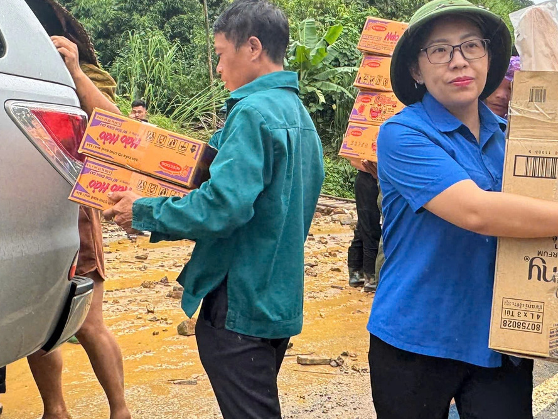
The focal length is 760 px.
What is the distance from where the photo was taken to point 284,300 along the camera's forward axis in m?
2.35

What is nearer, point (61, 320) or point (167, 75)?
point (61, 320)

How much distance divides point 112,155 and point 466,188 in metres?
1.12

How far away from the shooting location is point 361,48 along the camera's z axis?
5.05m

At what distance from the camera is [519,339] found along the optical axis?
175 centimetres

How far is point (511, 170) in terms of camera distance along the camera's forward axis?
1.77m

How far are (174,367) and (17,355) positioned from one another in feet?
7.13

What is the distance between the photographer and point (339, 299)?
21.9 ft

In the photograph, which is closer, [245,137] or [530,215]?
[530,215]

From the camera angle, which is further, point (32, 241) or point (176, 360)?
point (176, 360)

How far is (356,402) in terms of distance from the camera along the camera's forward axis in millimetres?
4167

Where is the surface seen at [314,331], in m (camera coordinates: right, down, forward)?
(0.27, 0.90, 5.66)

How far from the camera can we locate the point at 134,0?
19.5 m

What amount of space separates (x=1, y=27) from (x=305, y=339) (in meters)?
3.45

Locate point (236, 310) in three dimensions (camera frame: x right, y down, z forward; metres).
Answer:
(-0.12, 0.30, 2.33)

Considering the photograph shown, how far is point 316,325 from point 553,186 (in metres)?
4.22

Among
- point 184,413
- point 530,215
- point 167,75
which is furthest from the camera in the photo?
point 167,75

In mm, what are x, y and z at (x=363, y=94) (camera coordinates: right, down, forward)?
(587, -798, 5199)

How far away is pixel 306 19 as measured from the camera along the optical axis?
600 inches

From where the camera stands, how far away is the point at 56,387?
3468 mm

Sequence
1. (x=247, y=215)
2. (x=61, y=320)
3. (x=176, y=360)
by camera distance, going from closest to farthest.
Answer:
(x=247, y=215) < (x=61, y=320) < (x=176, y=360)

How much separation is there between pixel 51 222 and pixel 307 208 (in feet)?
2.69

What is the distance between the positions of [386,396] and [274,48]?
1139 mm
